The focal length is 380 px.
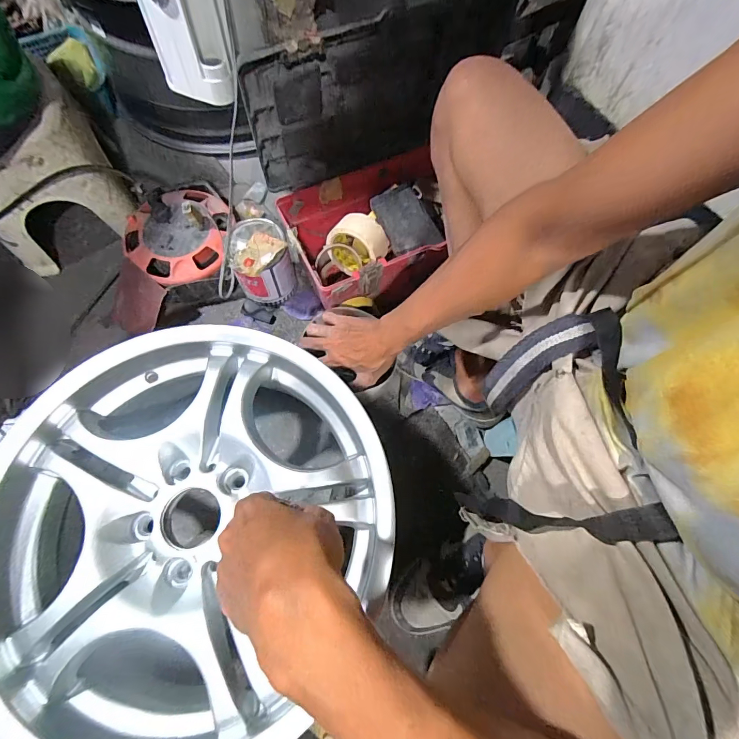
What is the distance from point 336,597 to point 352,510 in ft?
0.831

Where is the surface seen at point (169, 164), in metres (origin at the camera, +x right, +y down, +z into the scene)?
(-0.423, -0.435, 0.811)

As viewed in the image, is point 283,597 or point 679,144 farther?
point 679,144

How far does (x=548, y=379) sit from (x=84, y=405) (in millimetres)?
545

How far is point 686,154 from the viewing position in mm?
223

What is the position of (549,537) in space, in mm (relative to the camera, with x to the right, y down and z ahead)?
(162, 151, 346)

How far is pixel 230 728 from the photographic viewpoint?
0.377 m

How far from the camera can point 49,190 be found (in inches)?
24.04

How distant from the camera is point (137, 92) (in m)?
0.752

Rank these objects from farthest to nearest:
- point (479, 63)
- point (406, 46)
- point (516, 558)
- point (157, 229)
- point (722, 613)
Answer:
point (157, 229), point (406, 46), point (479, 63), point (516, 558), point (722, 613)

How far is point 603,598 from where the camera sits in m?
0.286

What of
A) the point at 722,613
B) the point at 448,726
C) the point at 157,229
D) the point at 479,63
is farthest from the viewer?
the point at 157,229

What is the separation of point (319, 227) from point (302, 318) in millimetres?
169

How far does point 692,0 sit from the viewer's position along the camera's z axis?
1.250ft

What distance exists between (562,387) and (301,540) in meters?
0.255

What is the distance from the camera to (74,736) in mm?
362

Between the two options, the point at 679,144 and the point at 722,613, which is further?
the point at 722,613

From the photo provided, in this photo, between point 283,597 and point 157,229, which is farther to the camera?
point 157,229

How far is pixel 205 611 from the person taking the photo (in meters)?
0.415

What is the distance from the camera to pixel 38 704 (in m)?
0.375

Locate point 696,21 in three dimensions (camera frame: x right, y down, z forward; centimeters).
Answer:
(33.1, -35.2, 38.8)

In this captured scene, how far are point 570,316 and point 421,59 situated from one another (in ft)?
1.486

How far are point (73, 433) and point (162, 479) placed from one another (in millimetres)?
121
